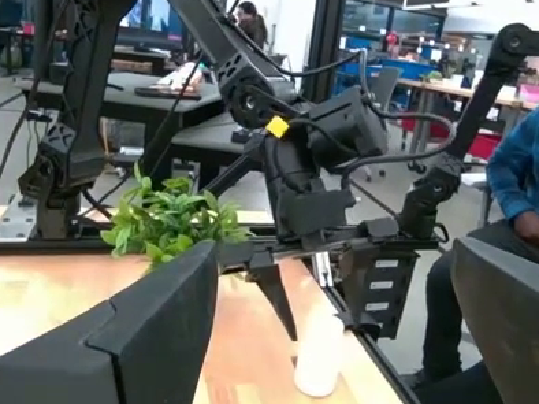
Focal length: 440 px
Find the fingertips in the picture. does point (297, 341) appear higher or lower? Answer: Lower
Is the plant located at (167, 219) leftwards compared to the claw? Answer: Yes
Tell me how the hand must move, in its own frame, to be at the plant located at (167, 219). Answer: Left by 14.2 cm, down by 14.8 cm, forward by 32.9 cm
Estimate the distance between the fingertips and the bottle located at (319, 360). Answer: 40.9 cm
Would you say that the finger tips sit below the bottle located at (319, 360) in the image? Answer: No
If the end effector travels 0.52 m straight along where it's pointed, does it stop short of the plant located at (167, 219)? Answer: No
